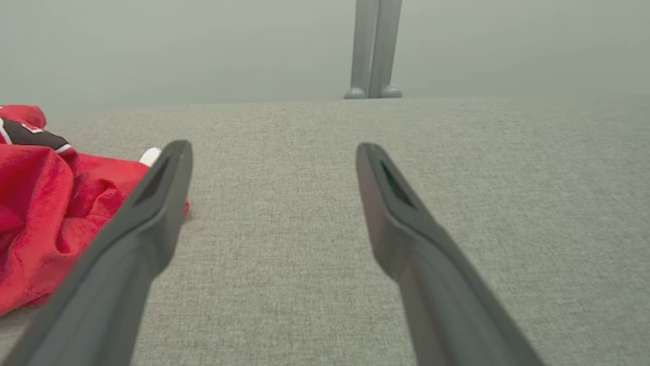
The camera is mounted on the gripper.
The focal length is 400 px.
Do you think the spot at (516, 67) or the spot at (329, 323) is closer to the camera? spot at (329, 323)
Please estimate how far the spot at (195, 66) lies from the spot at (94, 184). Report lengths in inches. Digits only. 19.4
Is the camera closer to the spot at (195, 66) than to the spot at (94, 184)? Nope
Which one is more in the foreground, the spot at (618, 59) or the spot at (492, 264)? spot at (492, 264)
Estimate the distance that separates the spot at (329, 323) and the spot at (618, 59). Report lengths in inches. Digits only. 33.4
